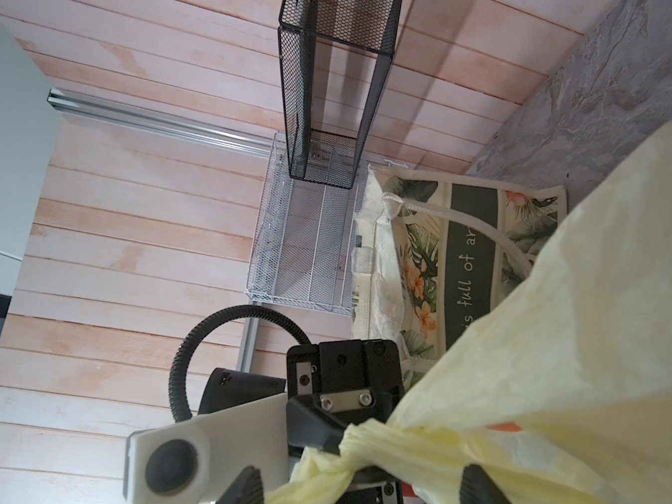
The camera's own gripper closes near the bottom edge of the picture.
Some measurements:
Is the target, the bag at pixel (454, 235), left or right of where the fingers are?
Right.
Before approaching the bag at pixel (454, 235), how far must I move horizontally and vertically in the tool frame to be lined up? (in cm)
Right by 12.6 cm, down by 4.3 cm.
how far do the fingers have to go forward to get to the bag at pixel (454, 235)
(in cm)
~35.0 cm.
